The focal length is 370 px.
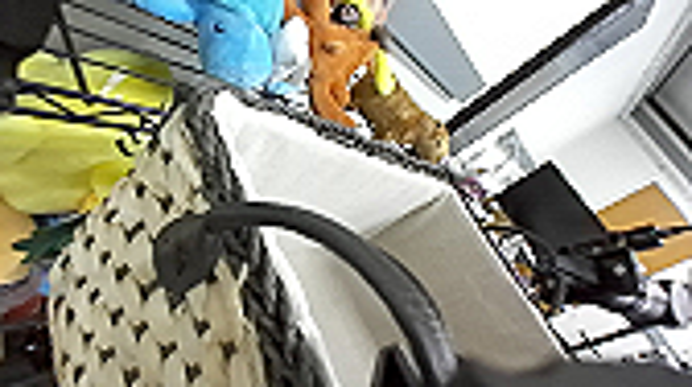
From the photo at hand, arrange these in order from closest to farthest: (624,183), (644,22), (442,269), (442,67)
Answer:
(442,269), (442,67), (644,22), (624,183)

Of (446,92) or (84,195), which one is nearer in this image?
(84,195)

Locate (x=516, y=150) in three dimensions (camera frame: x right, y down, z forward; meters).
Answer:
(1.208, -0.368, 2.532)

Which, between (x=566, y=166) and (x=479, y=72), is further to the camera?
(x=566, y=166)

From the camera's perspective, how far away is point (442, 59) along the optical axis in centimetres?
108.6

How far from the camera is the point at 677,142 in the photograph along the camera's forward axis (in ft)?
10.739

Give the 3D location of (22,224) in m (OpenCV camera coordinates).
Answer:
(-0.401, 0.026, 0.461)

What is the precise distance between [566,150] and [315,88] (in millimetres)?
3799

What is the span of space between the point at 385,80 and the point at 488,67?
90.2 cm

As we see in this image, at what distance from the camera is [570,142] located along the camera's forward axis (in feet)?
11.328

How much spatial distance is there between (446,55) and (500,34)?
0.213 metres

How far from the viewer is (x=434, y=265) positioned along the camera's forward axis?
44.1 centimetres

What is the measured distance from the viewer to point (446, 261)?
435mm

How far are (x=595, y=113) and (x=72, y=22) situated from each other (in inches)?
132.38

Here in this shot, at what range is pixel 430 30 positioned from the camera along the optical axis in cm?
93.3

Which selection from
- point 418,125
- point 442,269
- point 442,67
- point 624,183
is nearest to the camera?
point 442,269

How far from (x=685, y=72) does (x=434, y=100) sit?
2.821m

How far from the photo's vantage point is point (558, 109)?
228.2cm

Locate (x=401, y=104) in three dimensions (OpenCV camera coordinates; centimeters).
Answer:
(9.5, -15.5, 57.8)

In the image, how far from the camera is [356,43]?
1.661ft

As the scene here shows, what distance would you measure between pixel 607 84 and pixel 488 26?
175.1 centimetres

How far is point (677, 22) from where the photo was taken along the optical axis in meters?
1.860
